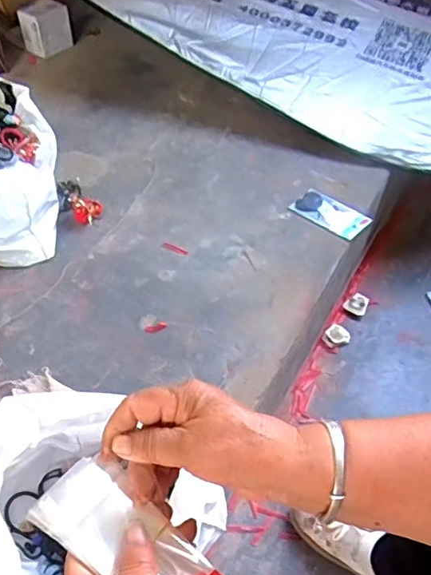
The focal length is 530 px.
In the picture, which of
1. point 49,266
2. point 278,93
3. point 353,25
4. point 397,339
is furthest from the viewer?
point 353,25

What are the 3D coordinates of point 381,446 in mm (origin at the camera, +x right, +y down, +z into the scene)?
(98, 95, 317)

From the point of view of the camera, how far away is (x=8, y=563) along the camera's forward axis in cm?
49.4

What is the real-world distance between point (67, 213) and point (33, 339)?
0.287 m

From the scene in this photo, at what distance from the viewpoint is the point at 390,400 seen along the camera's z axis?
38.45 inches

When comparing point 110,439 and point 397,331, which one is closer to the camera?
point 110,439

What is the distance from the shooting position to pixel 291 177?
1.108 metres

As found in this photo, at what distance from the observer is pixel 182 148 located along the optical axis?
118.5 cm

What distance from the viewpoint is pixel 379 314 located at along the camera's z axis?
3.672 ft

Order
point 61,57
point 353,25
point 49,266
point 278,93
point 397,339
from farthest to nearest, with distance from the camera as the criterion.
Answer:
1. point 61,57
2. point 353,25
3. point 278,93
4. point 397,339
5. point 49,266

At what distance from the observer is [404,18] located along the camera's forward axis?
1365 millimetres

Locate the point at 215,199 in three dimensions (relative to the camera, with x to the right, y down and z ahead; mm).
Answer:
(-3, -168, 1063)

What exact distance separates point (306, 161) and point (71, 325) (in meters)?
0.599

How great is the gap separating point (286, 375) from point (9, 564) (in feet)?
1.641

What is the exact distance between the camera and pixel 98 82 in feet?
4.649

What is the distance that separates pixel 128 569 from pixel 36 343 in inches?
22.79

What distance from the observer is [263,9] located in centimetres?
143.1

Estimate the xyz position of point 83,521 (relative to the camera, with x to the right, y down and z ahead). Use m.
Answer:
(-0.081, 0.143, 0.310)

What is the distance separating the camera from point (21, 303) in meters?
0.861

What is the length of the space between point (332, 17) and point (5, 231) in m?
0.991

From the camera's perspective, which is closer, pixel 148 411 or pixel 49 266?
pixel 148 411

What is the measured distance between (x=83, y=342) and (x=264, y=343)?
28.0 centimetres

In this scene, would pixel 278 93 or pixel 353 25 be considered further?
pixel 353 25
